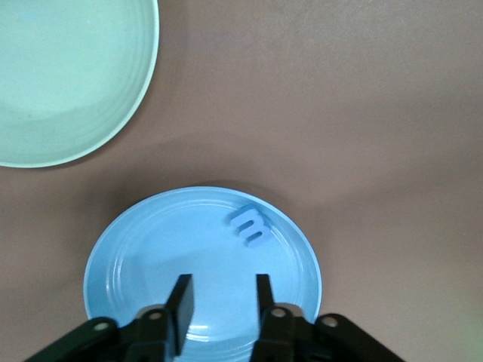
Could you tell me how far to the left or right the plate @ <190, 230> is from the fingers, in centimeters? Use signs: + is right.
-3.2
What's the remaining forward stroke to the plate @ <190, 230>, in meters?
0.082
